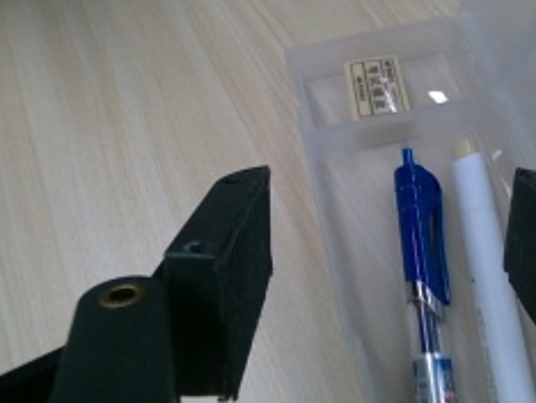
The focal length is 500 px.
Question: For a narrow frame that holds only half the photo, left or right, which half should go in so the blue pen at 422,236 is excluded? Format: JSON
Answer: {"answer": "left"}

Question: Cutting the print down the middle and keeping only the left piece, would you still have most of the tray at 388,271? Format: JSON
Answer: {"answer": "no"}

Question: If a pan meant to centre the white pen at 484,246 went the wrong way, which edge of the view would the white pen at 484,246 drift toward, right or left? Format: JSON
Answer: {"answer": "right"}

